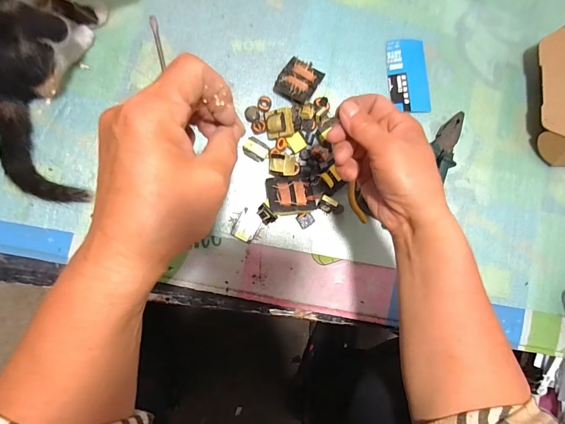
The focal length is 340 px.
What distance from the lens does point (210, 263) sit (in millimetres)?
444

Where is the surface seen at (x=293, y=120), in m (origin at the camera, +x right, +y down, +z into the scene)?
(0.016, -0.118, 0.436)

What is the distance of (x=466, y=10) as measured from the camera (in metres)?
0.491

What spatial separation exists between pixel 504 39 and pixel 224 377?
797 mm

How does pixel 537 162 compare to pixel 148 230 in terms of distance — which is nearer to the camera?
pixel 148 230

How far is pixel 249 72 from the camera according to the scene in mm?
465

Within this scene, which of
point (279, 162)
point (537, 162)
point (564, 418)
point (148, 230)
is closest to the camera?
point (148, 230)

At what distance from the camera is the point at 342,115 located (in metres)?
0.282

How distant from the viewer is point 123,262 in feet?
0.592

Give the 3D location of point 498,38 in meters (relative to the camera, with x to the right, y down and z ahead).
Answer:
(0.332, -0.266, 0.496)

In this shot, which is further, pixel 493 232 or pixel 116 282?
pixel 493 232

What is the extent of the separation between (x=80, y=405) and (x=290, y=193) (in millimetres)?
298

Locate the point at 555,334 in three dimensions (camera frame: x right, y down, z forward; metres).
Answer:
(0.403, 0.181, 0.473)

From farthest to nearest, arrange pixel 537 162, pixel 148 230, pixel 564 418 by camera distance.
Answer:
pixel 564 418 → pixel 537 162 → pixel 148 230

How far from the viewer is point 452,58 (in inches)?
19.20

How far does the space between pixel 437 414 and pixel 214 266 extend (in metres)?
0.294

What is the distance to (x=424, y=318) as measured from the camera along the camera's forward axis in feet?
0.878

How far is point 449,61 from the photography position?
0.487m

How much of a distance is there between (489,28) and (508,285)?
0.386m

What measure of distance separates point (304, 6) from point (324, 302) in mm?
411

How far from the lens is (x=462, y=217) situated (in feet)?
1.543

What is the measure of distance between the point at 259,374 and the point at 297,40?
25.14 inches

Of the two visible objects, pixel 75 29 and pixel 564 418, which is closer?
pixel 75 29
